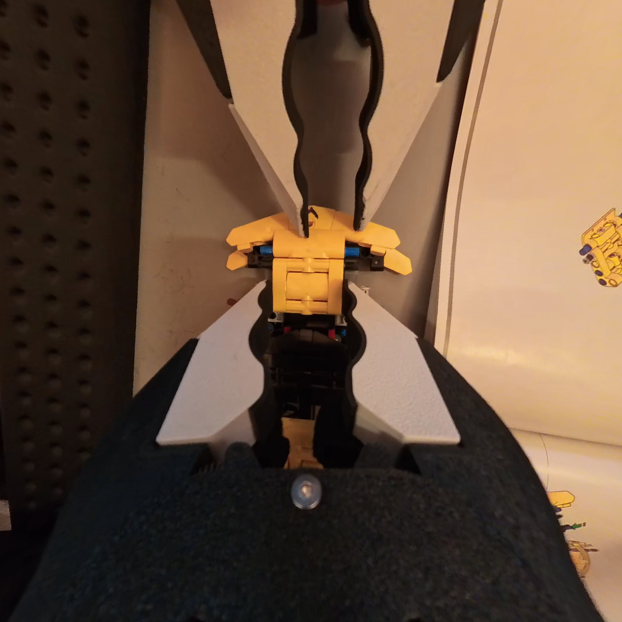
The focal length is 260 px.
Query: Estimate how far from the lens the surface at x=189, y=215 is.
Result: 7.4 inches
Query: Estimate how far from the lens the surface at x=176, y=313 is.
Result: 8.1 inches
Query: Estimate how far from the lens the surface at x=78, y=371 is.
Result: 8.0 inches
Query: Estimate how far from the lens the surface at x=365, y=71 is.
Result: 6.1 inches
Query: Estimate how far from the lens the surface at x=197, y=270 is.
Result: 7.7 inches
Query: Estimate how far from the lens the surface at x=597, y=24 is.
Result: 5.2 inches
